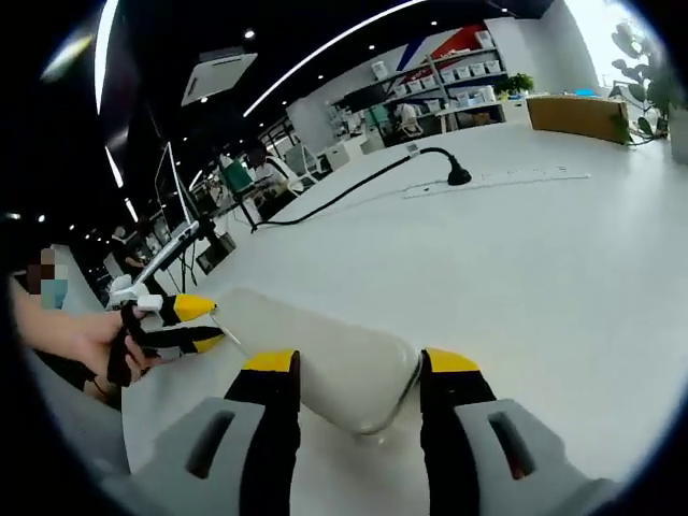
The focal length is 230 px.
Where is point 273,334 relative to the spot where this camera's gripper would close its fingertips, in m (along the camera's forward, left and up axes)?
(0.023, 0.071, -0.005)

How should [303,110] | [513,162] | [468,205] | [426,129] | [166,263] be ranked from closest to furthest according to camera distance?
[468,205] < [513,162] < [166,263] < [426,129] < [303,110]

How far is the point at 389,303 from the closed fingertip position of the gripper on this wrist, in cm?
5.5

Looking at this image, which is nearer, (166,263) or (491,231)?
(491,231)

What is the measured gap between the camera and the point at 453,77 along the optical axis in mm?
3419

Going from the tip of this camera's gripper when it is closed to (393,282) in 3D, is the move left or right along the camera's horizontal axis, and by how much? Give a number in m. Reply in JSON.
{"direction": "right", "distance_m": 0.023}

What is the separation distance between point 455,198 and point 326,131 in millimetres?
6203

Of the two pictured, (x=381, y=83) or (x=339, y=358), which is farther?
(x=381, y=83)

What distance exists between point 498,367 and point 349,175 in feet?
2.115

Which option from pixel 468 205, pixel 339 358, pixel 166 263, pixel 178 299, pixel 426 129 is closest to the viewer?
pixel 339 358

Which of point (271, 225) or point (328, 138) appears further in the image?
point (328, 138)

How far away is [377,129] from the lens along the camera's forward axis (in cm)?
374.0

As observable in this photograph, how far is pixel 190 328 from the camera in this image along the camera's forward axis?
0.697ft

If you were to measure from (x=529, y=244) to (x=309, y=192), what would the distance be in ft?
2.199

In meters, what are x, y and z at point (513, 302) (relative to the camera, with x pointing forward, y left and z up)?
(0.124, -0.106, -0.034)

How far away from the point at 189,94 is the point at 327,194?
4002 millimetres

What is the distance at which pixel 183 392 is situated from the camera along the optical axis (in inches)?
6.72

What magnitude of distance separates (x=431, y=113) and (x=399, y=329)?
5342 mm

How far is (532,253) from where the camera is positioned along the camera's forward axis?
0.477 ft

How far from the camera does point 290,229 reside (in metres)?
0.460

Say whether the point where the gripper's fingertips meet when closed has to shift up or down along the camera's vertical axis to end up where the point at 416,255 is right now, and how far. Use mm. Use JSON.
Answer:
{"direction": "up", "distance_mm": 52}

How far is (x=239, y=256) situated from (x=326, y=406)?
0.477m

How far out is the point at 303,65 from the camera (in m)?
4.037

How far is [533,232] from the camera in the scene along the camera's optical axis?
0.161m

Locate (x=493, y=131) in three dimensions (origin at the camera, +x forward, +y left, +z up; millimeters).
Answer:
(503, -402, 349)

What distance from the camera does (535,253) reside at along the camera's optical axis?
14.3 cm

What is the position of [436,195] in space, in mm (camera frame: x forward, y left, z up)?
(305, -117, 81)
